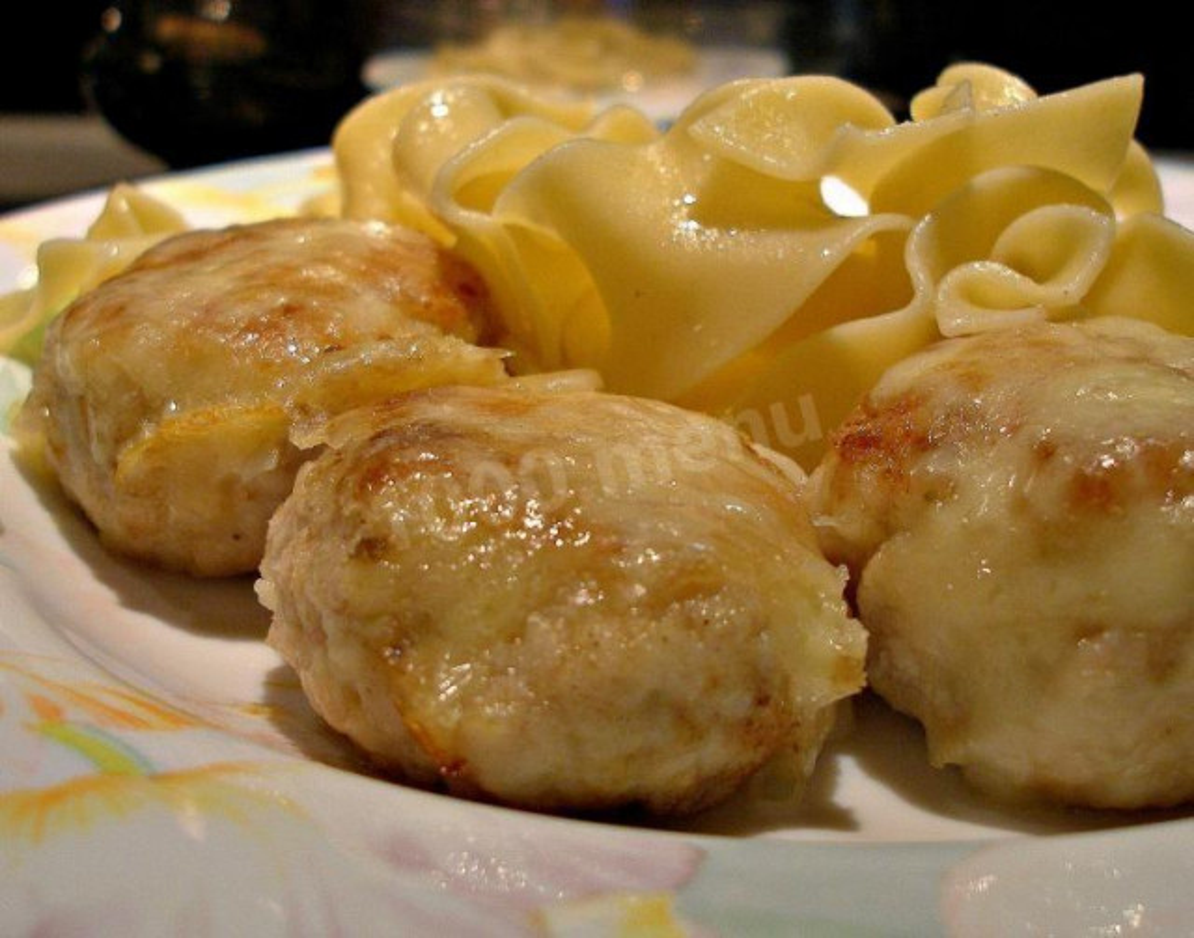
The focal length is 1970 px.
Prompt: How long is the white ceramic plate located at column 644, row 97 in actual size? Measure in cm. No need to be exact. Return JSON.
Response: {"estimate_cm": 21}

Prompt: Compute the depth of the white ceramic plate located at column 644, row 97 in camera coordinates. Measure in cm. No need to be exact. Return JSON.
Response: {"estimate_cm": 92}

